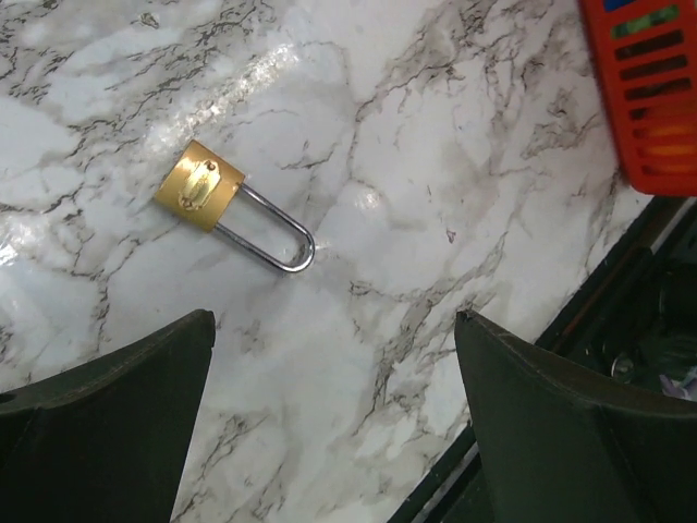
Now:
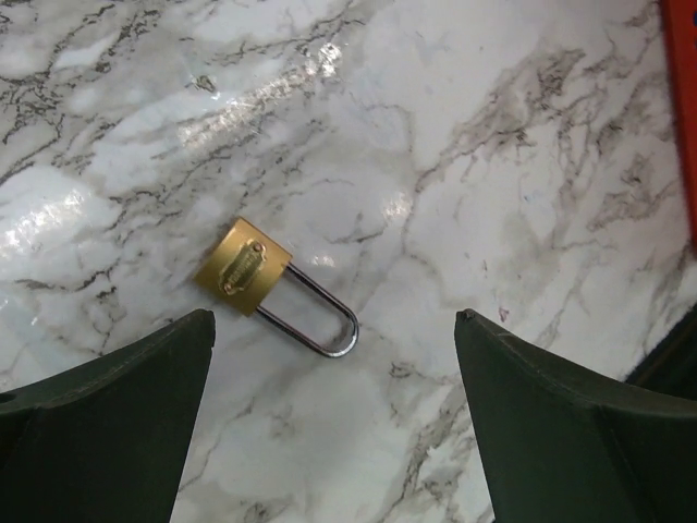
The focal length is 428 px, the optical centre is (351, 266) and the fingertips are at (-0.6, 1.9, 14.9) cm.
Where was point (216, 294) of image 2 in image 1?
[178, 216]
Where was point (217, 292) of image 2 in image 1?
[178, 213]
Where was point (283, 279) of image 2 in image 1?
[239, 199]
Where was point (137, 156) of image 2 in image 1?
[91, 87]
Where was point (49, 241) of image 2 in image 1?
[14, 166]
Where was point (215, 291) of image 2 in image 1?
[176, 212]
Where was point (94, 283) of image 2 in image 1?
[60, 206]
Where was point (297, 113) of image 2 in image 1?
[238, 49]
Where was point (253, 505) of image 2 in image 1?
[231, 417]
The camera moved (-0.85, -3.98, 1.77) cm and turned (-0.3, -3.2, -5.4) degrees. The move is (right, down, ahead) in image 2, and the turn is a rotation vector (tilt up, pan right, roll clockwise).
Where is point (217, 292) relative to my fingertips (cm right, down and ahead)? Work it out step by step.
In image 1: (178, 213)
Lens distortion: small
Corrected for the turn = (178, 213) rotated by (0.3, 3.2, 5.4) degrees = (211, 197)
Shift in y = 197 - 292 = -95 px
Pixels from centre = 197 - 266 = -69 px
Depth = (focal length * move down - pixels from centre * move ahead) / shift = (428 * (-3.98) - (-69) * 1.77) / (-95) = (-1703.44 - (-122.13)) / (-95) = -1581.31 / (-95) = 16.6 cm
Right of the camera = (x - centre x) * depth / focal length = (217 - 351) * 16.6 / 428 = -5.2 cm
Down from the camera = (y - centre y) * depth / focal length = (292 - 266) * 16.6 / 428 = 1.0 cm
From the fingertips = (right, down, depth) - fingertips = (-5.2, 1.0, 16.6) - (-0.6, 1.9, 14.9) = (-4.6, -0.9, 1.7) cm
Between the fingers? no
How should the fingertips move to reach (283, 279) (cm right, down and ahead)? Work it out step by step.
In image 1: (239, 199)
Lens distortion: small
Corrected for the turn = (239, 199) rotated by (0.3, 3.2, 5.4) degrees = (271, 189)
Shift in y = 189 - 279 = -90 px
Pixels from centre = 189 - 266 = -77 px
Depth = (focal length * move down - pixels from centre * move ahead) / shift = (428 * (-3.98) - (-77) * 1.77) / (-90) = (-1703.44 - (-136.29)) / (-90) = -1567.15 / (-90) = 17.4 cm
Right of the camera = (x - centre x) * depth / focal length = (283 - 351) * 17.4 / 428 = -2.8 cm
Down from the camera = (y - centre y) * depth / focal length = (279 - 266) * 17.4 / 428 = 0.5 cm
From the fingertips = (right, down, depth) - fingertips = (-2.8, 0.5, 17.4) - (-0.6, 1.9, 14.9) = (-2.2, -1.4, 2.5) cm
Between the fingers? no
